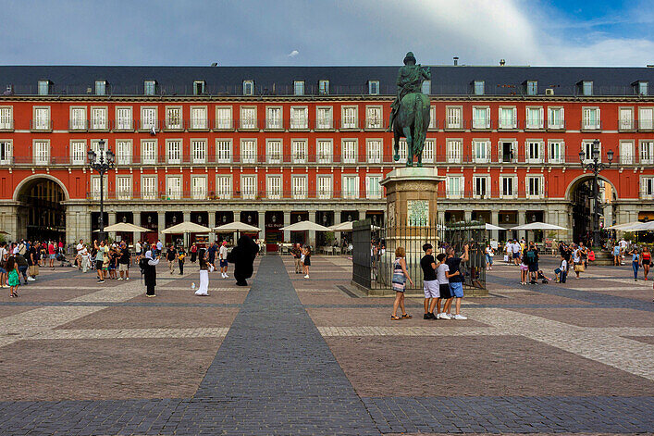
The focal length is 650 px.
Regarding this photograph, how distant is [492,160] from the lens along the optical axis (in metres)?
60.7

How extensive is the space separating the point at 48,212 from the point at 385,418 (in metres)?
68.3

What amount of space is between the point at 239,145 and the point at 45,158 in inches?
681

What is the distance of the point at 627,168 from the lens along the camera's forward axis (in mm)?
60514

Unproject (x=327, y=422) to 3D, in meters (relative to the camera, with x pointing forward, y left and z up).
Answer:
(5.91, 0.00, -1.84)

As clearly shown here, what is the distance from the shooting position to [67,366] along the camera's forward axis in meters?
8.42

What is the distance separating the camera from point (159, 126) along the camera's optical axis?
192 ft

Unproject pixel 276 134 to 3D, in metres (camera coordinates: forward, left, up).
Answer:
(59.69, 4.69, 7.63)

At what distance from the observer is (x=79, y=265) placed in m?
33.9

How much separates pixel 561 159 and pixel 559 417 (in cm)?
5802

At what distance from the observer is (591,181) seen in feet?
200

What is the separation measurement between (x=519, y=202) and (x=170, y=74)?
1362 inches

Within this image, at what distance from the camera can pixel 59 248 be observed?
41.6 metres

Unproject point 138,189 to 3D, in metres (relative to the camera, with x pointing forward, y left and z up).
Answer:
(58.29, 17.06, 2.60)

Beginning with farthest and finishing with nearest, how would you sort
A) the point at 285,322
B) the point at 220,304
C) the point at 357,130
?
the point at 357,130
the point at 220,304
the point at 285,322

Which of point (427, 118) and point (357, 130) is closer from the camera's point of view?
point (427, 118)

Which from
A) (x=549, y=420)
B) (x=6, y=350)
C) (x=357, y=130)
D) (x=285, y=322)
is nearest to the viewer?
(x=549, y=420)

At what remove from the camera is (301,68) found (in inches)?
2473

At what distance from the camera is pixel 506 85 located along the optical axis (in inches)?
2465

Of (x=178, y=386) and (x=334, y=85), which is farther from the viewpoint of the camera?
(x=334, y=85)

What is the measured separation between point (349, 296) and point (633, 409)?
12.3 meters

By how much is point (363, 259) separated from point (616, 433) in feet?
47.4

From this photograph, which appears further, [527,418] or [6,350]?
[6,350]
